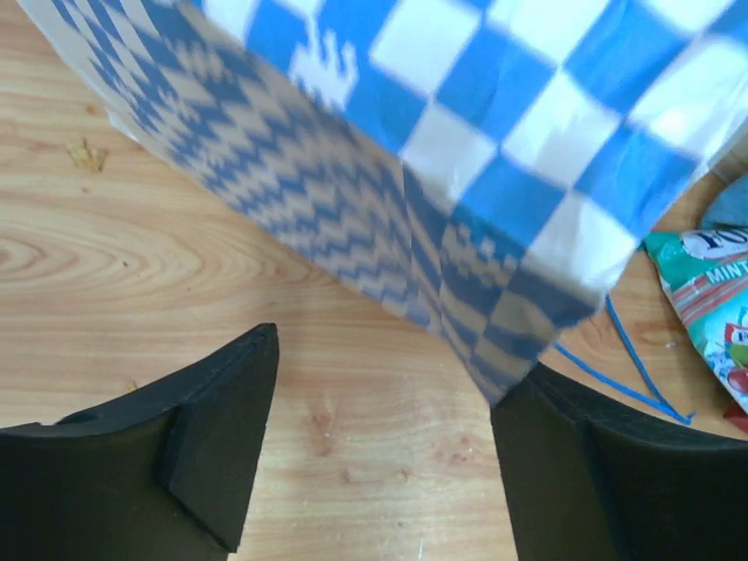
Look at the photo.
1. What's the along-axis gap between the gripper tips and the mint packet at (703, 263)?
5.6 in
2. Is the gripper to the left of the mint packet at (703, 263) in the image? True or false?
true
